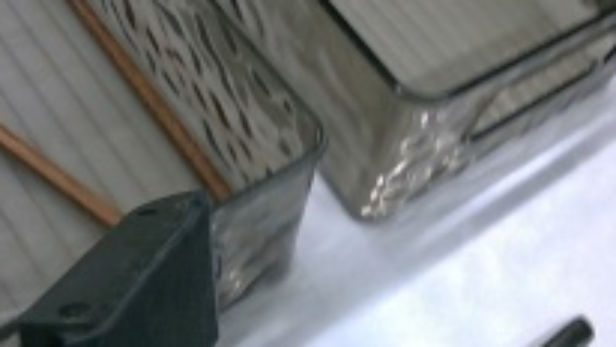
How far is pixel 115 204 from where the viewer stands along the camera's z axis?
0.753ft

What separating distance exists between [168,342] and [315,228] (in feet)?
0.507

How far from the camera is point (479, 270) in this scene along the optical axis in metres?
0.234

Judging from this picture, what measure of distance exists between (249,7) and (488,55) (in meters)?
0.117

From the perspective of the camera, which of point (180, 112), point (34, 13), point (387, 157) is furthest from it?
point (34, 13)

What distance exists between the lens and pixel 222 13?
18.4 centimetres

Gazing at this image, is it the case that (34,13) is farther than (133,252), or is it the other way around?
(34,13)

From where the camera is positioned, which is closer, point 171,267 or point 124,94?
point 171,267

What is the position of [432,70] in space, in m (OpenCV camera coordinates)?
(0.054, -0.045, 0.279)

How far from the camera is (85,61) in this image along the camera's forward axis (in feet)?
0.851

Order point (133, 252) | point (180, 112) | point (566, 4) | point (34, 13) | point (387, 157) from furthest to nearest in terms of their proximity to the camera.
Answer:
point (566, 4), point (34, 13), point (180, 112), point (387, 157), point (133, 252)

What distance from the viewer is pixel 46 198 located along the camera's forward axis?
0.749 ft

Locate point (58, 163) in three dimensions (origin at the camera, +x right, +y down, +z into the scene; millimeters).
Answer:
(-85, -4, 236)

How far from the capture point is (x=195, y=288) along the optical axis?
9.1 cm

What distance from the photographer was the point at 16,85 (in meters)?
0.251

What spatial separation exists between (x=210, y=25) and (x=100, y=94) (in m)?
0.080

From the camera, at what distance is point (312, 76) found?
0.213 metres

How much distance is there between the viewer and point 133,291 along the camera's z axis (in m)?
0.073

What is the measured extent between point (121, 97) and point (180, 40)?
1.97 inches

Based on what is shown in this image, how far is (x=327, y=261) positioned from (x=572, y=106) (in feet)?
0.445

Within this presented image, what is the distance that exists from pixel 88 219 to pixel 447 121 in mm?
123

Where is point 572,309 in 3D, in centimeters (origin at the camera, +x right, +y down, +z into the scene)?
(9.8, 5.0, 23.0)
